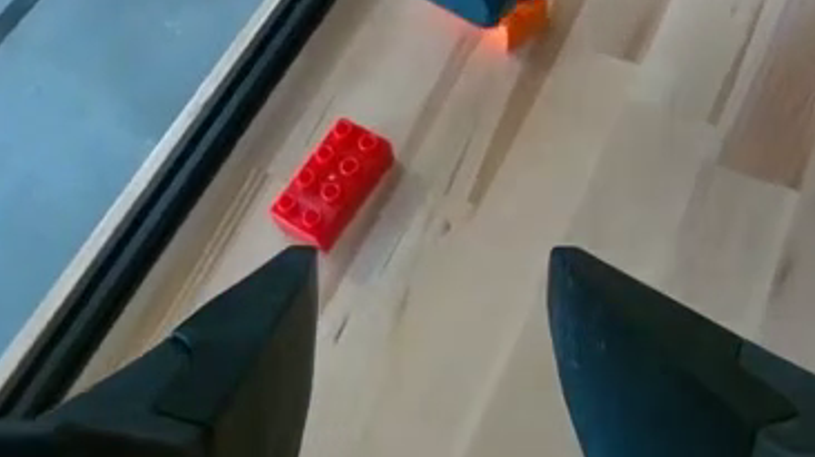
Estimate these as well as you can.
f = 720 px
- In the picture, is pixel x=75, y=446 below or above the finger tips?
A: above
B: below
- B
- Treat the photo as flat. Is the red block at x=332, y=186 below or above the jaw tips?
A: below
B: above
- B
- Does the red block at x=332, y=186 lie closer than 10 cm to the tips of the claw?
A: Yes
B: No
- B
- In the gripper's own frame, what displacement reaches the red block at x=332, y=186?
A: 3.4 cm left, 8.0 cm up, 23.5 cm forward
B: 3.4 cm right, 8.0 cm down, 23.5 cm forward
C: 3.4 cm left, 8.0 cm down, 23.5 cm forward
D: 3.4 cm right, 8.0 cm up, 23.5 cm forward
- C
